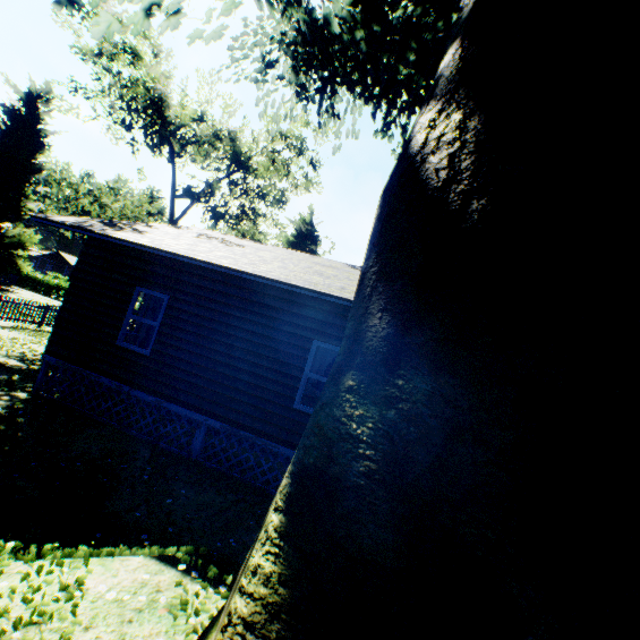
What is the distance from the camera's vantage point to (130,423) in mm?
9787

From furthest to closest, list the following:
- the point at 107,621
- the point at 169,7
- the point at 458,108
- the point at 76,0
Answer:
the point at 169,7, the point at 76,0, the point at 107,621, the point at 458,108

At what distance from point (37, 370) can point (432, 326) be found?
46.6ft

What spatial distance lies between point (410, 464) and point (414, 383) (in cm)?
27

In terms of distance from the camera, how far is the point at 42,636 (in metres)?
3.00

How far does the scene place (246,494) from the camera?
7686 millimetres

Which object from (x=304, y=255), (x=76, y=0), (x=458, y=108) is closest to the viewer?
(x=458, y=108)

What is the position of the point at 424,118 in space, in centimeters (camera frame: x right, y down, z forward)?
(53, -103, 183)

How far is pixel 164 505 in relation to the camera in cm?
639

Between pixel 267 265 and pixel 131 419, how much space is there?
5137 millimetres

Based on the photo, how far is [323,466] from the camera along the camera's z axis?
1.37 m

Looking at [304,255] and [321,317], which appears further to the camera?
[304,255]

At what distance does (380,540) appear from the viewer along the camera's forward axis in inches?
46.6

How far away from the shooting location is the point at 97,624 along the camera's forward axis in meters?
3.30

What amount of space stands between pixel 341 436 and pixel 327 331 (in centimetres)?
696

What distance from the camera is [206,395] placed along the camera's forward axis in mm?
8702

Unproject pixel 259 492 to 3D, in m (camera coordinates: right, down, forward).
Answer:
(-1.33, 3.79, 8.08)

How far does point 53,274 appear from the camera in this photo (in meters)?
62.5

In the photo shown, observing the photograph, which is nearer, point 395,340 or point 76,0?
point 395,340

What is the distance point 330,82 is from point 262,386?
8.55 metres

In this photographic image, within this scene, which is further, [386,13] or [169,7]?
[169,7]

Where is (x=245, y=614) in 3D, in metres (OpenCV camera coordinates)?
(-0.26, 1.03, 1.30)

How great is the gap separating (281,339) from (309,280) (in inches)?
61.3
